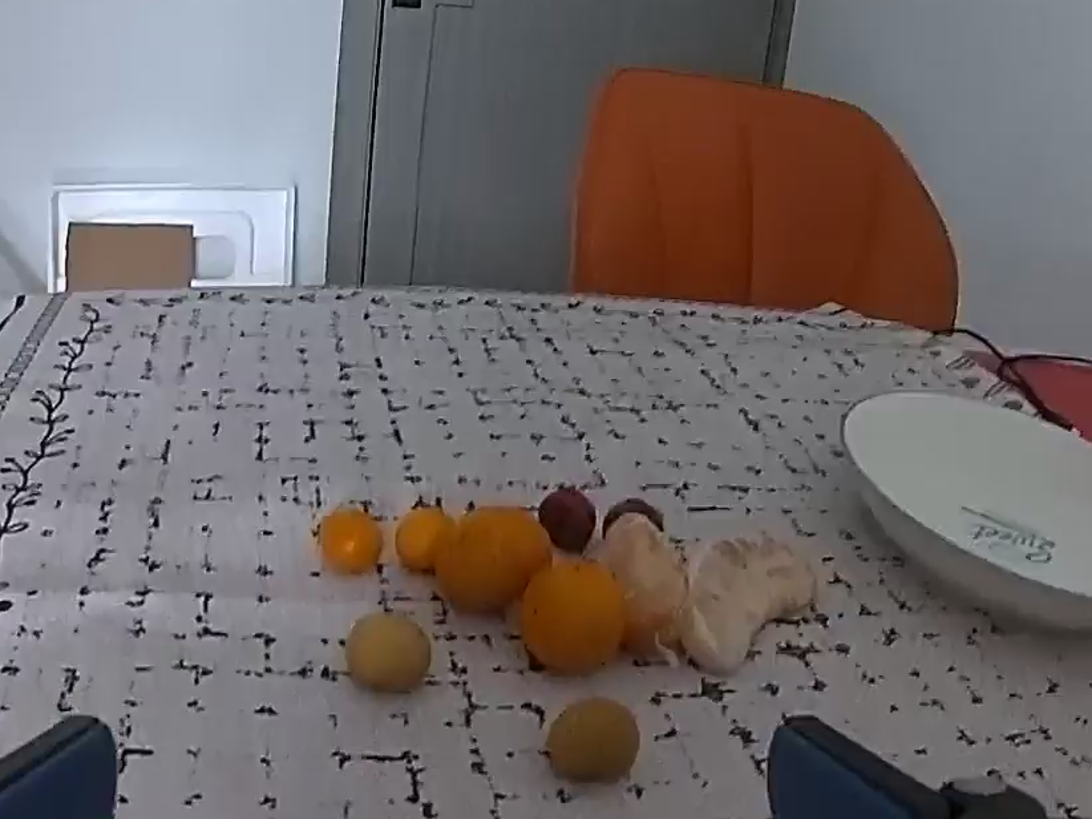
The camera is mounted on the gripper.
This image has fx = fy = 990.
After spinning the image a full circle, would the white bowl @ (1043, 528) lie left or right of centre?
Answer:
right
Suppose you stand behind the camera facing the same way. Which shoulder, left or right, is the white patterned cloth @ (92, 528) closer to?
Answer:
left
